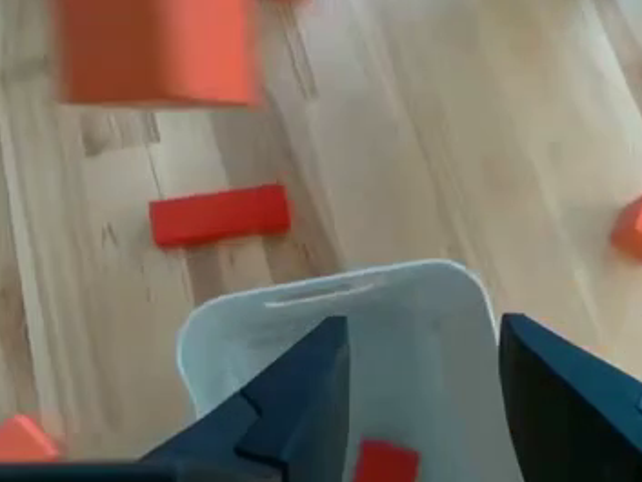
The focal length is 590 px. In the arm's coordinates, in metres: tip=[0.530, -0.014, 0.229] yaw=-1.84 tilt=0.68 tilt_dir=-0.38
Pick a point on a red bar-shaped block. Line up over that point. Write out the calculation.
Red bar-shaped block: pixel (386, 464)
Where the gripper would land: (355, 402)
Gap right in the picture ≈ 0.016 m
Gap up in the picture ≈ -0.032 m
Picture right, in the arm's axes = (cos(yaw), sin(yaw)) = (cos(-1.84), sin(-1.84)) = (-0.266, -0.964)
Picture up, in the arm's axes = (-sin(yaw), cos(yaw)) = (0.964, -0.266)
Move = gap right × picture right + gap up × picture up = 0.016 × (-0.266, -0.964) + (-0.032) × (0.964, -0.266) = (-0.035, -0.007) m
Goal = tip + move = (0.530, -0.014) + (-0.035, -0.007) = (0.495, -0.021) m
Distance to move = √((-0.035)² + (-0.007)²) = 0.036 m
Lined up before moving (within 0.02 m)? 0.036 ≥ 0.02, so no
